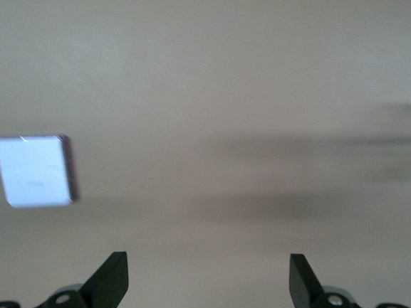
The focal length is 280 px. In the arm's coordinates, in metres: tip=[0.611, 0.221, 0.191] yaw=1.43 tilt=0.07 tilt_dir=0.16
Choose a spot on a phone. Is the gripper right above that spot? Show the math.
Phone: pixel (37, 170)
Where the gripper would land: (216, 179)
Error right in the picture ~ -0.218 m
Error up in the picture ~ 0.018 m
Picture right, in the arm's axes = (cos(yaw), sin(yaw)) = (cos(1.43), sin(1.43)) = (0.140, 0.990)
Picture up, in the arm's axes = (-sin(yaw), cos(yaw)) = (-0.990, 0.140)
Move = error right * picture right + error up * picture up = -0.218 * (0.140, 0.990) + 0.018 * (-0.990, 0.140) = (-0.048, -0.213) m
Goal = tip + move = (0.611, 0.221) + (-0.048, -0.213) = (0.563, 0.008) m
Length of the move = sqrt((-0.048)**2 + (-0.213)**2) = 0.218 m
Lined up (within 0.02 m)? 0.218 >= 0.02, so no
